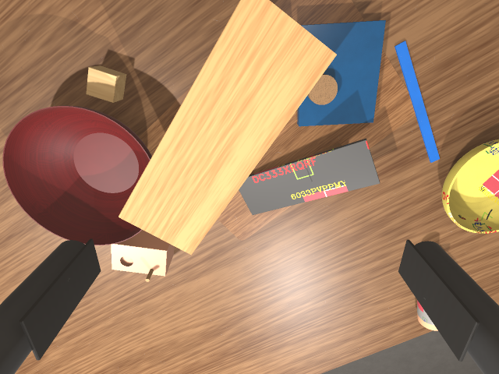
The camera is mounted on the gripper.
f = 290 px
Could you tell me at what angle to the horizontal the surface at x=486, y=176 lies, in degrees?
0
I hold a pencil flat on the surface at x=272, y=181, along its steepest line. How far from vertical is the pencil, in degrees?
74
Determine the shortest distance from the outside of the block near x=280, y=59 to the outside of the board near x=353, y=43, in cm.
0.4
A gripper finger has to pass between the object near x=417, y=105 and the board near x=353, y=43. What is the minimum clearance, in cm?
2.3
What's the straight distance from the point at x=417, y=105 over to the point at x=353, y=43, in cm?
14.1
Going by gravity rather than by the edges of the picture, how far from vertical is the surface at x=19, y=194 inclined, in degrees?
11
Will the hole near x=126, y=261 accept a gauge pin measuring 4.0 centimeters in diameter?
no
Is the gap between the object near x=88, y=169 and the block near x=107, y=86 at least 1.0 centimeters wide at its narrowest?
yes
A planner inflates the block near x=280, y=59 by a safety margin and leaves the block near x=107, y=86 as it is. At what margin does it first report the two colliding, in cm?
9.8
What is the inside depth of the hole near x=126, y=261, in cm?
0.7
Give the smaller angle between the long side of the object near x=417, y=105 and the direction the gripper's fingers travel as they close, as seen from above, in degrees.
61
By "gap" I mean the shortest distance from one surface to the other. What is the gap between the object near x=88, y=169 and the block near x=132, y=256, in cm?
1.3
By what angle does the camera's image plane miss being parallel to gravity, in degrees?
66
